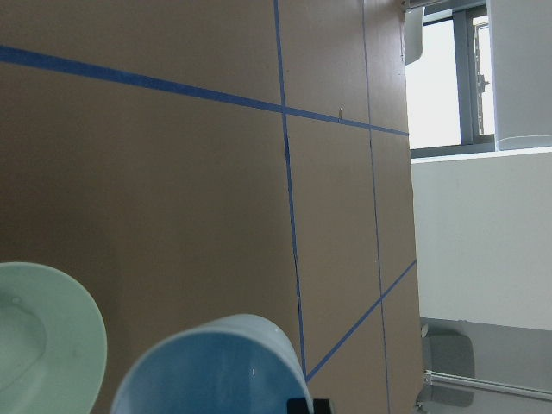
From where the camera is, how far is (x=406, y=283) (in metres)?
1.17

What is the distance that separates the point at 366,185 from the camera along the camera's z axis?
2.898 feet

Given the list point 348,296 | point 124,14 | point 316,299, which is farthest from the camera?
point 348,296

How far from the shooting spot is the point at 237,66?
470mm

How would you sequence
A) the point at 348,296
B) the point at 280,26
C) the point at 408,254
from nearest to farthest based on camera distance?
the point at 280,26 → the point at 348,296 → the point at 408,254

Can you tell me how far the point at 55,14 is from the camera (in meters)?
0.28

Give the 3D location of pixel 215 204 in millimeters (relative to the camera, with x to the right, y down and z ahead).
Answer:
(-65, -1, 425)

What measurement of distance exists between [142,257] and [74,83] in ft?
0.48

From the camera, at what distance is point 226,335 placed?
23.1cm

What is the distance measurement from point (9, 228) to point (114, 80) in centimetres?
14.0

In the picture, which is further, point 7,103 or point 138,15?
point 138,15

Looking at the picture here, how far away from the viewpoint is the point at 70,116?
28.6 cm

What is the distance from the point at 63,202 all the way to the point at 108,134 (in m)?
0.07

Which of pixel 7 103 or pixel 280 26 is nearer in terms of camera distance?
pixel 7 103

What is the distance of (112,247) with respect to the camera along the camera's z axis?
0.31 m

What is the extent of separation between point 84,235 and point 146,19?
0.20 m

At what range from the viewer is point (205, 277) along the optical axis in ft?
1.34

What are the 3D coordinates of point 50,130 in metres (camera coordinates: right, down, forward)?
(-0.155, -0.051, 0.273)

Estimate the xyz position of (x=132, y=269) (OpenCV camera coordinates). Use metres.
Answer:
(-0.119, 0.053, 0.329)

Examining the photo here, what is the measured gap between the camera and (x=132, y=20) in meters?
0.34

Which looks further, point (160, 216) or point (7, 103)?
point (160, 216)

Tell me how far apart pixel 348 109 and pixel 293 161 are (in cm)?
27.7

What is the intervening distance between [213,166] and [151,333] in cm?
17.7
